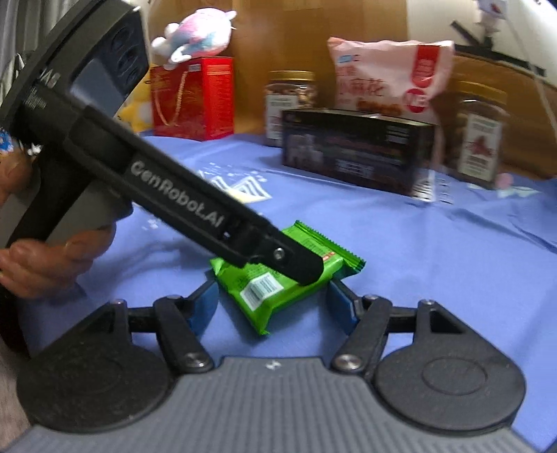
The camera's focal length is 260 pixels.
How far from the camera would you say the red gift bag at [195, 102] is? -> ~49.9 cm
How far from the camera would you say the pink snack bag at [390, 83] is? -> ~32.1 cm
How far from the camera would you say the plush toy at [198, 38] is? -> ~40.9 cm
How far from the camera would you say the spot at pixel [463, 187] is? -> ~28.6 cm
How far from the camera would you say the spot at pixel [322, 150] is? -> ~31.7 cm
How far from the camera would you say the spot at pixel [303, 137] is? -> ~32.8 cm
